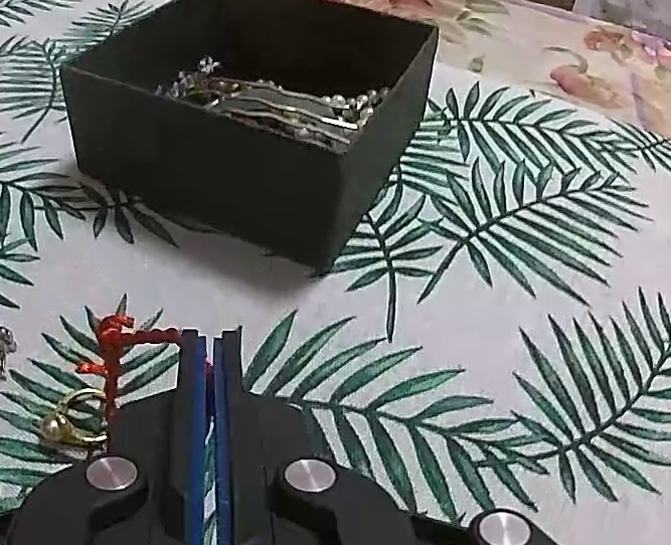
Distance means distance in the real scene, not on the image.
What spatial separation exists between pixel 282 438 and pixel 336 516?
20 millimetres

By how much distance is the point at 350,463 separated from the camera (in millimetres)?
185

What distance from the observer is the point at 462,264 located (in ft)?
0.824

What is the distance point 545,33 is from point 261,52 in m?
1.037

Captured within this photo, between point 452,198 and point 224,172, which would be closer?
point 224,172

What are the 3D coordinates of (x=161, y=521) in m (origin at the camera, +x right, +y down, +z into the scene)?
(-0.022, 0.034, 0.077)

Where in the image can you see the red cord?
(115, 335)

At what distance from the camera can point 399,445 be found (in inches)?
7.52

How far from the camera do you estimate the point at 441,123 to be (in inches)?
12.86

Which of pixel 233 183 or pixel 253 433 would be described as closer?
pixel 253 433

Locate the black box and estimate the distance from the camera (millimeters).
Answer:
(241,183), 225 millimeters

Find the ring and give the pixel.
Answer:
[77,420]

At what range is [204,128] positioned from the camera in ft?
0.703

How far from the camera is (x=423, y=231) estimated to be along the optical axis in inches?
10.33

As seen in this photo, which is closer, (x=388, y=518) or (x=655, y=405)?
(x=388, y=518)

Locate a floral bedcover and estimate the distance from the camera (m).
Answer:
[513,5], 1.248 m

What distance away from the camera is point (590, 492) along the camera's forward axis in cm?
18.4

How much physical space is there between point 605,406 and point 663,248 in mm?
106

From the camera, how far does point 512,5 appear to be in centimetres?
124.7

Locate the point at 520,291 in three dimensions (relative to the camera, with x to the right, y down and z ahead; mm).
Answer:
(75, 9, 244)

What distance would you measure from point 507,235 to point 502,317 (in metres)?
0.048
